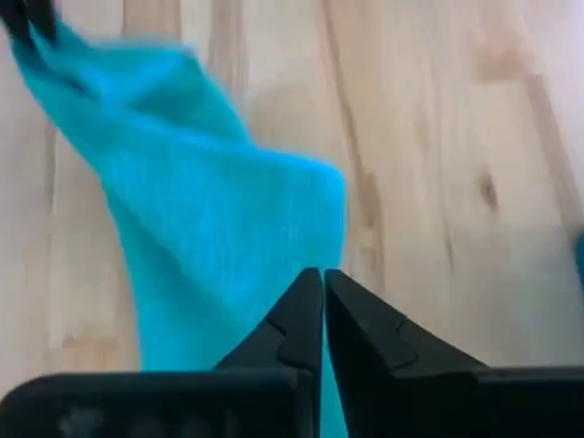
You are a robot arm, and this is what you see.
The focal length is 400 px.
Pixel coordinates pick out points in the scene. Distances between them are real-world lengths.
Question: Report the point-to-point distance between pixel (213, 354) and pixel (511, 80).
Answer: 9.2 inches.

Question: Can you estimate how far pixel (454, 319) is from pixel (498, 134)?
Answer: 4.3 inches.

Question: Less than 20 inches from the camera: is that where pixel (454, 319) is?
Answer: Yes.

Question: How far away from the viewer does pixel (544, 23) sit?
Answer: 9.5 inches.

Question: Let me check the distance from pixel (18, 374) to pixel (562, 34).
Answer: 14.9 inches.

